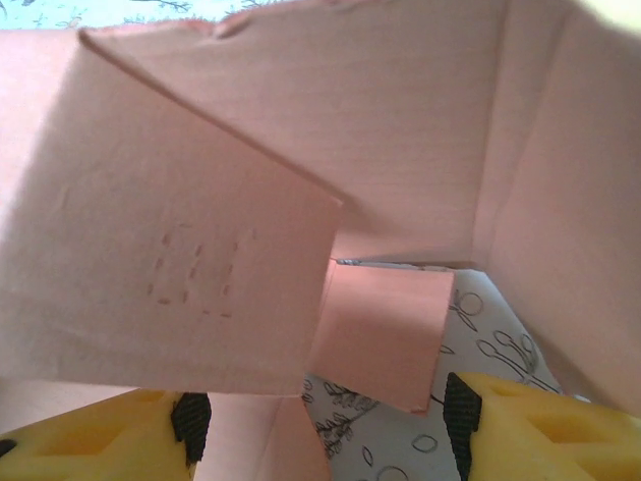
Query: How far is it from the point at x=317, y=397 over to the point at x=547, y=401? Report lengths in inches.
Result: 2.6in.
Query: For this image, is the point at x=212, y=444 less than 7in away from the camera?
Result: Yes.
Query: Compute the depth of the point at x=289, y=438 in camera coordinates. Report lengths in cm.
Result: 11.7cm.
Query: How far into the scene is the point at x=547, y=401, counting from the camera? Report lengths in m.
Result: 0.073m.
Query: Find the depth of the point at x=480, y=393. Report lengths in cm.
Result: 7.6cm.
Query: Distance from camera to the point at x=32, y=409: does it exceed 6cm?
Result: Yes.
